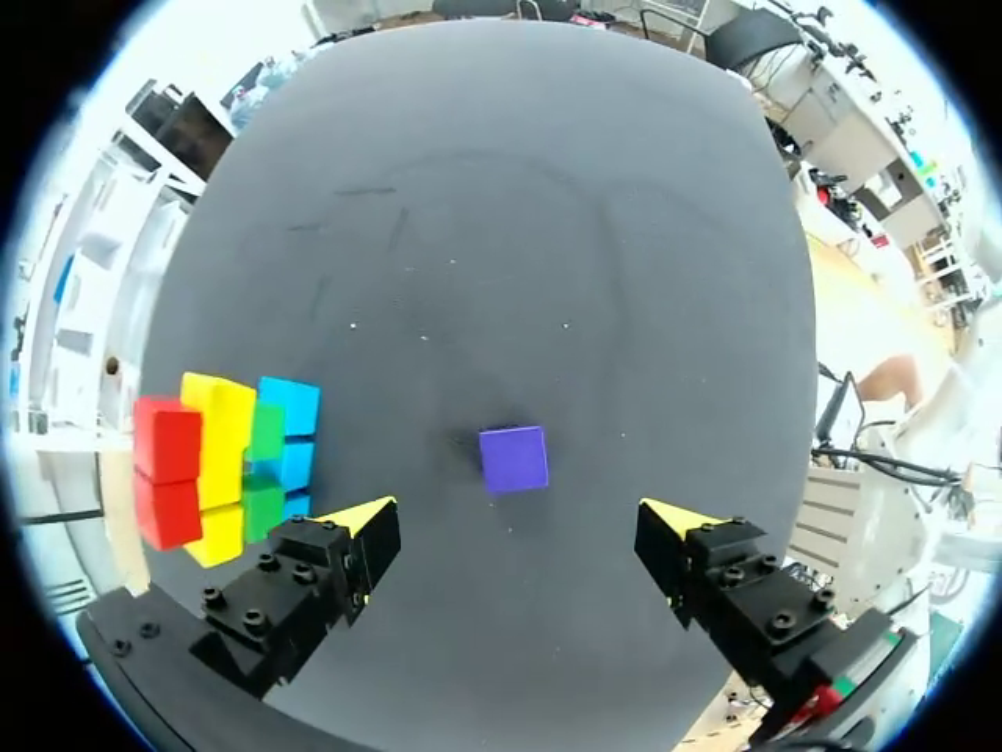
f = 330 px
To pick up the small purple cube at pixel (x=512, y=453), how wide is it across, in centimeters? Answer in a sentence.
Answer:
The small purple cube at pixel (x=512, y=453) has a width of 2.9 centimeters.
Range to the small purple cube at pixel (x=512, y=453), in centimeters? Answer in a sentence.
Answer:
From where the picture was taken, the small purple cube at pixel (x=512, y=453) is about 15.1 centimeters away.
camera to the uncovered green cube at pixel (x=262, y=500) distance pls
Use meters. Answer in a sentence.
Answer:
The uncovered green cube at pixel (x=262, y=500) lies at roughly 0.129 meters from the camera.
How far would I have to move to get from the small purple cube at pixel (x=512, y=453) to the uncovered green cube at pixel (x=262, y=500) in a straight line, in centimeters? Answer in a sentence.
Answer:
The real-world distance between the small purple cube at pixel (x=512, y=453) and the uncovered green cube at pixel (x=262, y=500) is approximately 13.9 centimeters.
